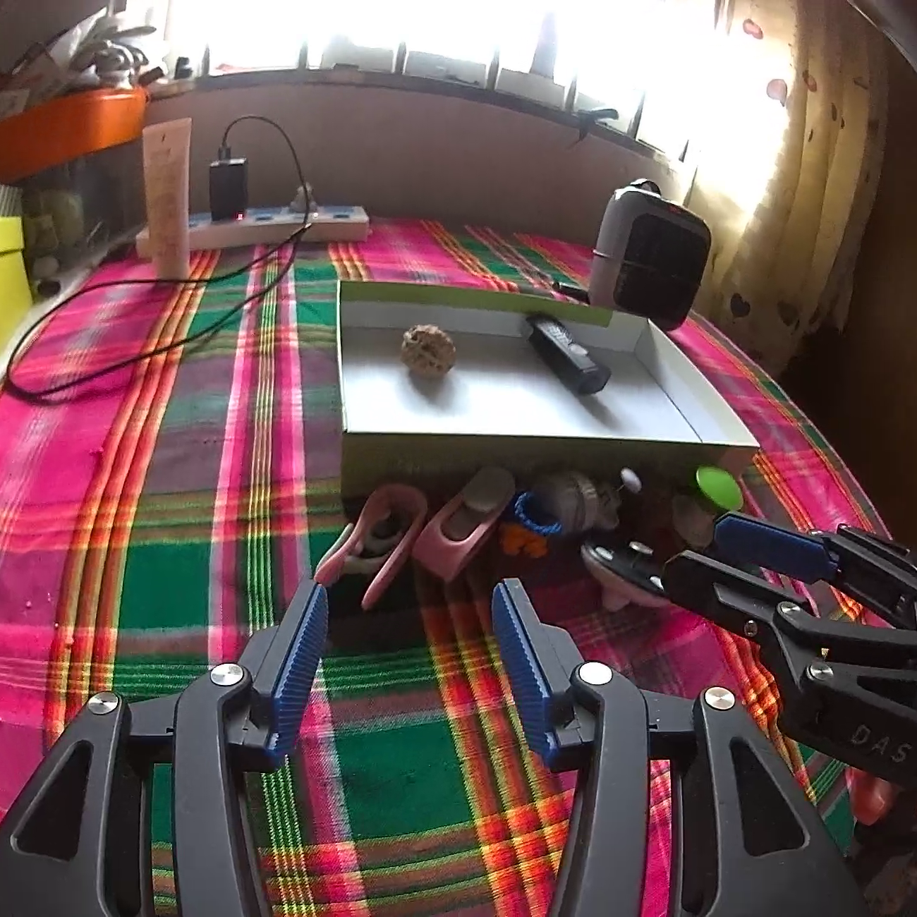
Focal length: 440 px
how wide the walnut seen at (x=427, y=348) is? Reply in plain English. 1.2 inches, roughly.
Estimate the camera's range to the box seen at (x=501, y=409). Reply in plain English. 9.2 inches or so.
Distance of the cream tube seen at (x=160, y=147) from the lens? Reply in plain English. I'd say 8.8 inches.
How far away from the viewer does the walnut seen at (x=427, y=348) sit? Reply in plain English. Estimated at 9.0 inches.
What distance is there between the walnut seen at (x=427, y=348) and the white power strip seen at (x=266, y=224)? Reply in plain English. Best guess: 11.3 inches.
